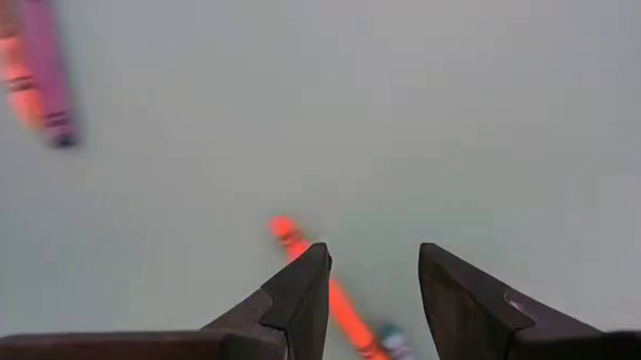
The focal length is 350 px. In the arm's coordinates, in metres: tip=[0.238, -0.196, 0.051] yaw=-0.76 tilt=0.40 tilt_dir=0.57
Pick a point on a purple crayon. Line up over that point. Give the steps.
Purple crayon: pixel (44, 54)
Spot straight below the gripper: (354, 247)
Offset right in the image ~ -0.132 m
Offset up in the image ~ 0.083 m
Image right, in the arm's axes = (cos(yaw), sin(yaw)) = (cos(-0.76), sin(-0.76)) = (0.725, -0.689)
Image up, in the arm's axes = (-sin(yaw), cos(yaw)) = (0.689, 0.725)
Move = offset right * image right + offset up * image up = -0.132 * (0.725, -0.689) + 0.083 * (0.689, 0.725) = (-0.039, 0.151) m
Target = tip + move = (0.238, -0.196) + (-0.039, 0.151) = (0.199, -0.045) m
Length of the move = sqrt((-0.039)**2 + 0.151**2) = 0.156 m
Lined up already (within 0.02 m)? 0.156 >= 0.02, so no
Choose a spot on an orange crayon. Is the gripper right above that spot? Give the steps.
Orange crayon: pixel (286, 230)
Spot straight below the gripper: (354, 247)
Offset right in the image ~ -0.030 m
Offset up in the image ~ 0.007 m
Image right, in the arm's axes = (cos(yaw), sin(yaw)) = (cos(-0.76), sin(-0.76)) = (0.725, -0.689)
Image up, in the arm's axes = (-sin(yaw), cos(yaw)) = (0.689, 0.725)
Move = offset right * image right + offset up * image up = -0.030 * (0.725, -0.689) + 0.007 * (0.689, 0.725) = (-0.017, 0.026) m
Target = tip + move = (0.238, -0.196) + (-0.017, 0.026) = (0.221, -0.170) m
Length of the move = sqrt((-0.017)**2 + 0.026**2) = 0.031 m
Lined up (within 0.02 m)? 0.031 >= 0.02, so no
